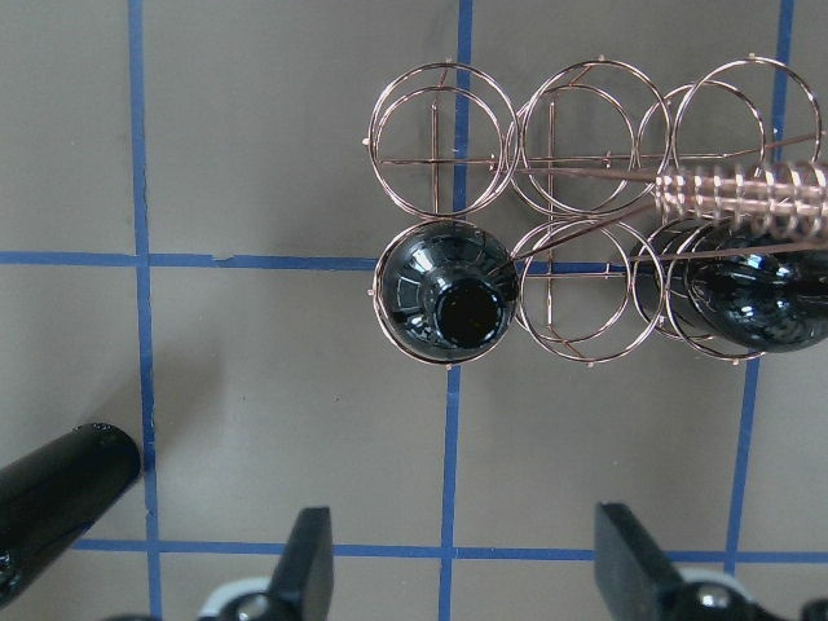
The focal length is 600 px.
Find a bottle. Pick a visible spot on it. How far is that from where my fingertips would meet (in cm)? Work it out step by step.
Where the fingertips would meet: pixel (461, 531), depth ~ 16.0 cm
Bottle: pixel (446, 285), depth ~ 21.4 cm
Forward = object depth - fingertip depth = 21.4 - 16.0 = 5.4 cm
Right of the fingertips ~ -0.2 cm
Down from the fingertips ~ -6.8 cm
Straight-line distance = sqrt(forward**2 + right**2 + down**2) = sqrt(5.4**2 + (-0.2)**2 + (-6.8)**2) = 8.7 cm
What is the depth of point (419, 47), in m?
0.442
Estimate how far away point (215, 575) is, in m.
0.502
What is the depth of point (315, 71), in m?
0.444
